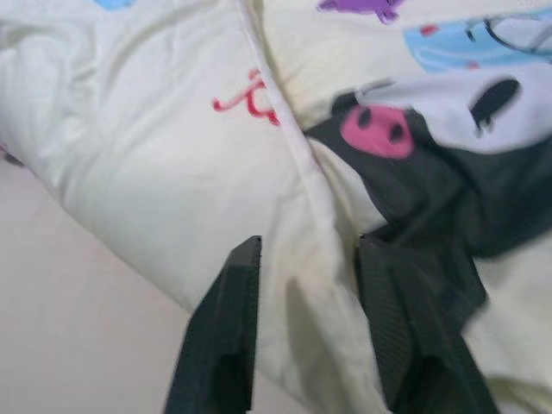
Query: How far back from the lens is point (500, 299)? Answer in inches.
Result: approx. 4.6 in
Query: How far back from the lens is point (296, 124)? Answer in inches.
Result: approx. 6.8 in
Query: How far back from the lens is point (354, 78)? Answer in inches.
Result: approx. 8.4 in
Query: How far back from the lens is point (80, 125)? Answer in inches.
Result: approx. 8.9 in
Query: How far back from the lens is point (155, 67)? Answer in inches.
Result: approx. 9.3 in
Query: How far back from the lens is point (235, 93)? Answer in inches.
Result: approx. 7.7 in
